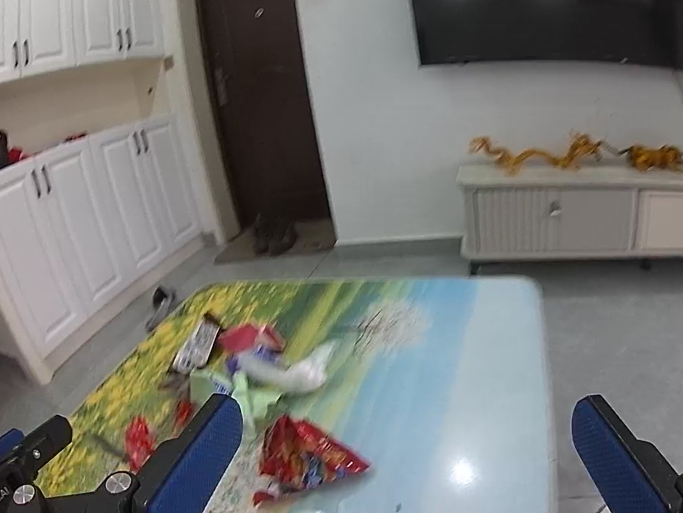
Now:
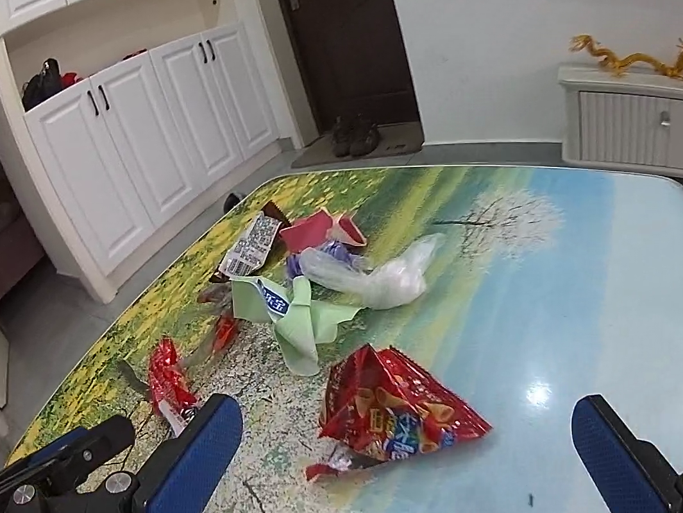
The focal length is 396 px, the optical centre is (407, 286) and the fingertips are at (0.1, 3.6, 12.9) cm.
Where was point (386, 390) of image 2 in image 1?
[300, 444]
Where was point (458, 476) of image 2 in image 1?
[352, 496]
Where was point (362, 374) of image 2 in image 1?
[285, 433]
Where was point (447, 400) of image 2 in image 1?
[342, 449]
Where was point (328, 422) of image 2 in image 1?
[266, 463]
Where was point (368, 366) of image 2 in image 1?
[288, 427]
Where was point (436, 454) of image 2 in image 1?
[336, 483]
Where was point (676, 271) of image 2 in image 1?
[514, 357]
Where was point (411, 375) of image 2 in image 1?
[318, 435]
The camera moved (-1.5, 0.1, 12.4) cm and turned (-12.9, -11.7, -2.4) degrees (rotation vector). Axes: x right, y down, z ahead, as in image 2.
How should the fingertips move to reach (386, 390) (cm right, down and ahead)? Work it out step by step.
Same point in image 1: (300, 444)
Lens distortion: too large to triangulate
Estimated depth ~ 18.2 cm
Right of the camera = (x - centre x) * depth / focal length = (386 - 407) * 18.2 / 396 = -1.0 cm
Down from the camera = (y - centre y) * depth / focal length = (390 - 286) * 18.2 / 396 = 4.8 cm
Offset = (right, down, depth) - fingertips = (-1.0, 4.8, 18.2) - (0.1, 3.6, 12.9) = (-1.1, 1.2, 5.3) cm
If I closed now, would that point be between the fingertips? no
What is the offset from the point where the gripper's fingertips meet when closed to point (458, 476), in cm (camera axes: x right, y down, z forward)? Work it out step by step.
Same point in image 1: (352, 496)
Lens distortion: too large to triangulate
Estimated depth ~ 18.3 cm
Right of the camera ~ 2.6 cm
Down from the camera ~ 9.6 cm
Offset = (right, down, depth) - fingertips = (2.6, 9.6, 18.3) - (0.1, 3.6, 12.9) = (2.5, 6.0, 5.4) cm
If I closed now, would that point be between the fingertips? no
